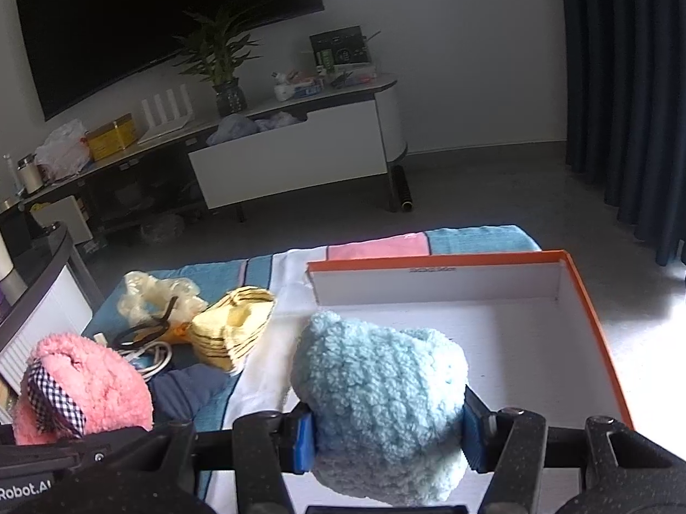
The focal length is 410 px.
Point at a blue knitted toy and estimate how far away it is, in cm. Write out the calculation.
Pixel: (382, 391)
Endpoints: (299, 397), (460, 425)
Apparent size = sqrt((460 - 299)^2 + (425 - 397)^2) = 163 px
Real size: about 4.6 cm
Depth = focal length * real size / apparent size = 410 * 4.6 / 163 = 11.6 cm
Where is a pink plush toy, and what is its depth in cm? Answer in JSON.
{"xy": [80, 388], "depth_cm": 11.7}
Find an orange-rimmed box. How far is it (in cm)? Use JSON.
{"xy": [519, 312], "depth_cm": 33.7}
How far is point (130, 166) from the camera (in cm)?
127.8
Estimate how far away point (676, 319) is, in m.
0.790
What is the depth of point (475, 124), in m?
1.546
